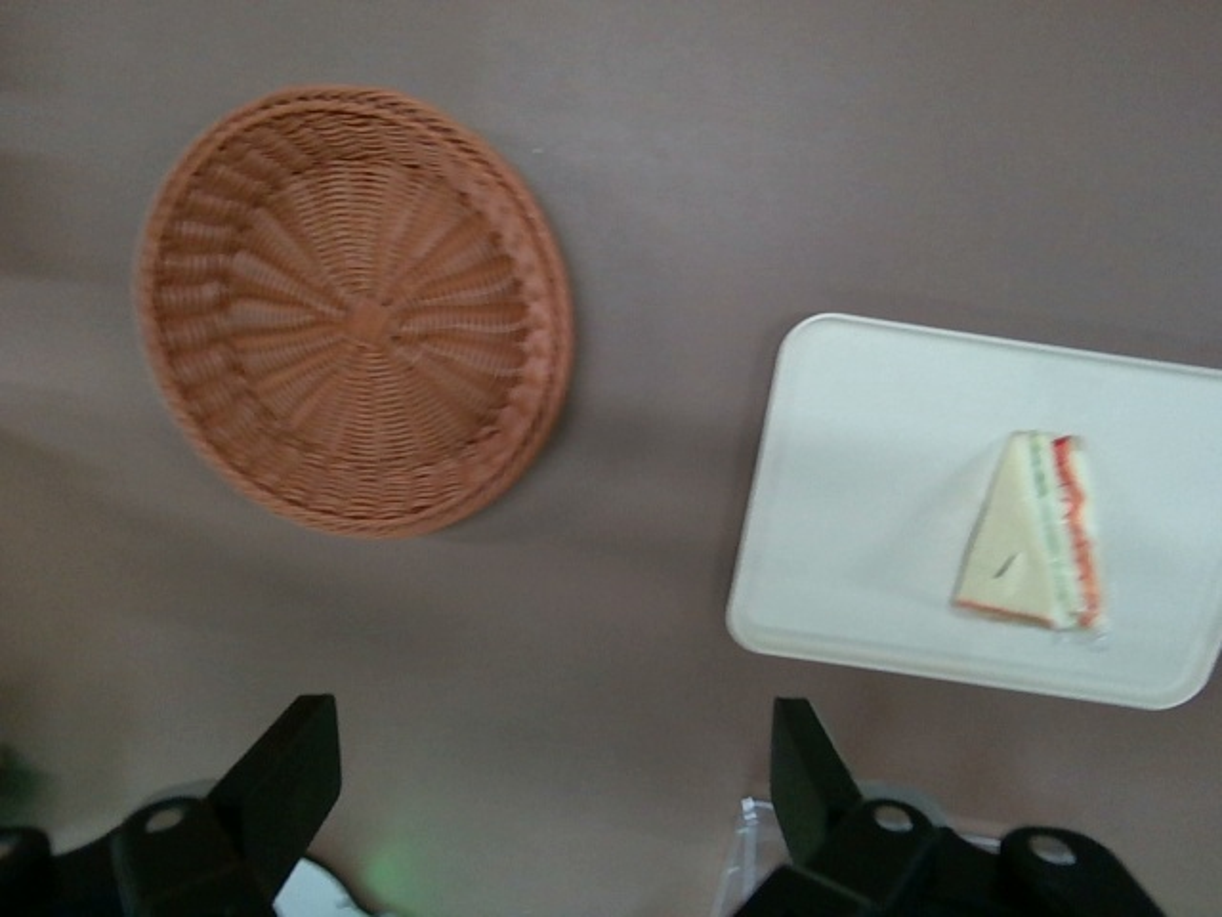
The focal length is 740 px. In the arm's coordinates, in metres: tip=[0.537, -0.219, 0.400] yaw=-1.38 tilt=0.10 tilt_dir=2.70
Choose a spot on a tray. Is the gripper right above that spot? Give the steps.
Tray: pixel (892, 419)
Spot straight below the gripper: (627, 409)
Offset right in the image ~ 0.193 m
Offset up in the image ~ -0.008 m
Image right, in the arm's axes = (cos(yaw), sin(yaw)) = (cos(-1.38), sin(-1.38)) = (0.190, -0.982)
Image up, in the arm's axes = (-sin(yaw), cos(yaw)) = (0.982, 0.190)
Move = offset right * image right + offset up * image up = 0.193 * (0.190, -0.982) + (-0.008) * (0.982, 0.190) = (0.029, -0.191) m
Goal = tip + move = (0.537, -0.219) + (0.029, -0.191) = (0.566, -0.410) m
Length of the move = sqrt(0.029**2 + (-0.191)**2) = 0.193 m
Lined up (within 0.02 m)? 0.193 >= 0.02, so no
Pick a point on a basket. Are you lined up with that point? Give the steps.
Basket: pixel (358, 310)
Spot straight below the gripper: (627, 409)
Offset right in the image ~ -0.189 m
Offset up in the image ~ 0.074 m
Image right, in the arm's axes = (cos(yaw), sin(yaw)) = (cos(-1.38), sin(-1.38)) = (0.190, -0.982)
Image up, in the arm's axes = (-sin(yaw), cos(yaw)) = (0.982, 0.190)
Move = offset right * image right + offset up * image up = -0.189 * (0.190, -0.982) + 0.074 * (0.982, 0.190) = (0.037, 0.200) m
Goal = tip + move = (0.537, -0.219) + (0.037, 0.200) = (0.574, -0.019) m
Length of the move = sqrt(0.037**2 + 0.200**2) = 0.203 m
Lined up (within 0.02 m)? 0.203 >= 0.02, so no
